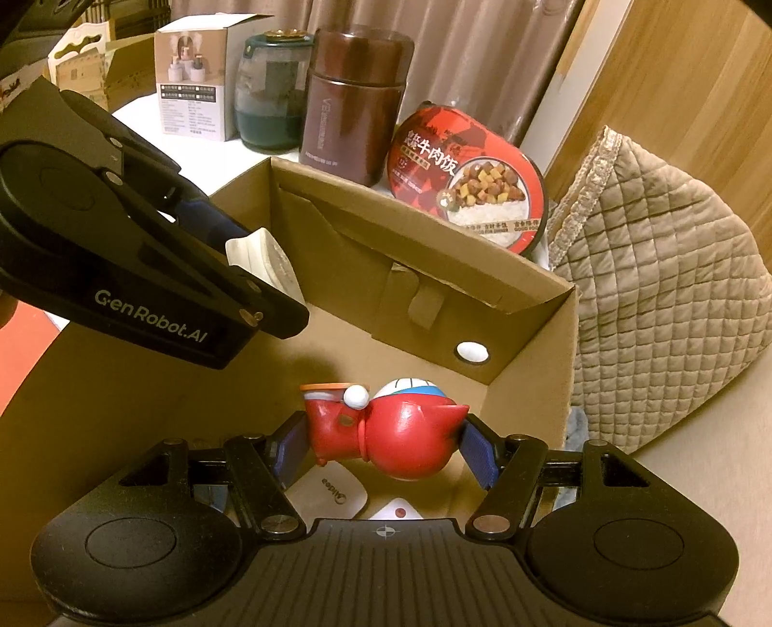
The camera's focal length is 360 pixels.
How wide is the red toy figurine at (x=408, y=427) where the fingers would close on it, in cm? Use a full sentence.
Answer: To grasp the red toy figurine at (x=408, y=427), the gripper must open about 3.4 centimeters.
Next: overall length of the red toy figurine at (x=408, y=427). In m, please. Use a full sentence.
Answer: The longest measurement of the red toy figurine at (x=408, y=427) is around 0.054 meters.
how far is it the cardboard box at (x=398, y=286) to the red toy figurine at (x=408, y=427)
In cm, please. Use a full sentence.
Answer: The distance of the cardboard box at (x=398, y=286) from the red toy figurine at (x=408, y=427) is about 13.6 centimeters.
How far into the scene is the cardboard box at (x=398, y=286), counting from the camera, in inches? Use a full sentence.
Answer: The z-distance from the camera to the cardboard box at (x=398, y=286) is 9.5 inches.
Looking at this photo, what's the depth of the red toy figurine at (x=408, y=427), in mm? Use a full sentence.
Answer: Looking through the camera, the red toy figurine at (x=408, y=427) is about 120 millimeters away.
